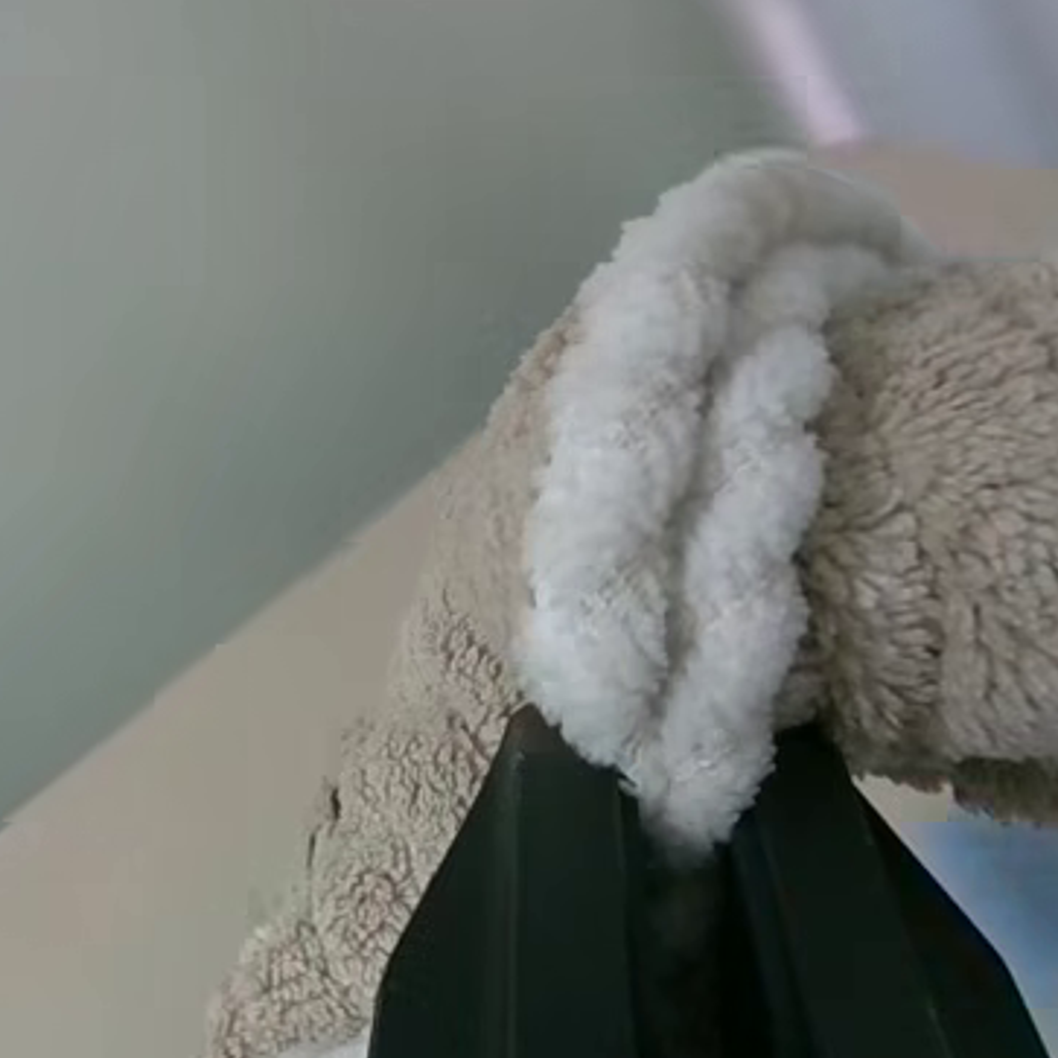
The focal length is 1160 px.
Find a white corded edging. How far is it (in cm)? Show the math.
Pixel: (686, 470)
Endpoints: (552, 445), (809, 522)
Span in pixels = sqrt((809 - 552)^2 + (522 - 445)^2) = 268 px
Physical span: about 1.7 cm
Depth = focal length * physical span / span in pixels = 1160 * 1.7 / 268 = 7.4 cm
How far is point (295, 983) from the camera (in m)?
0.101
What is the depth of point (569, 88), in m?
0.767
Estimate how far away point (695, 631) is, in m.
0.071
